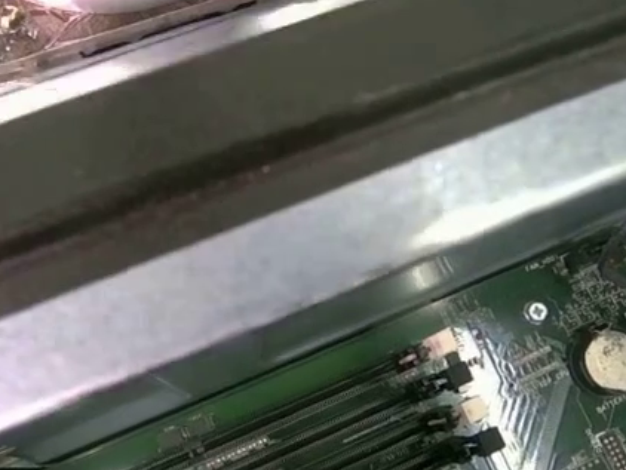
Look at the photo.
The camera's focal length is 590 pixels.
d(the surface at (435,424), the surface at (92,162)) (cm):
16
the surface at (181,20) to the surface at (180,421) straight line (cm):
16
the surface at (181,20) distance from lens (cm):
24
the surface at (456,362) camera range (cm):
18
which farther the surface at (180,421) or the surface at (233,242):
surface at (180,421)
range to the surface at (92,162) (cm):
4
